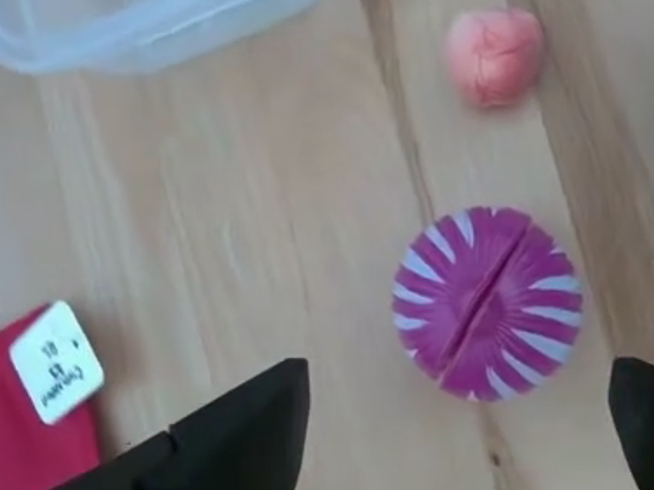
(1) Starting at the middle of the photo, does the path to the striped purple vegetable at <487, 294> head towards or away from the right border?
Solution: towards
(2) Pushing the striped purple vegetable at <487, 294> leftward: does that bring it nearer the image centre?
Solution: yes
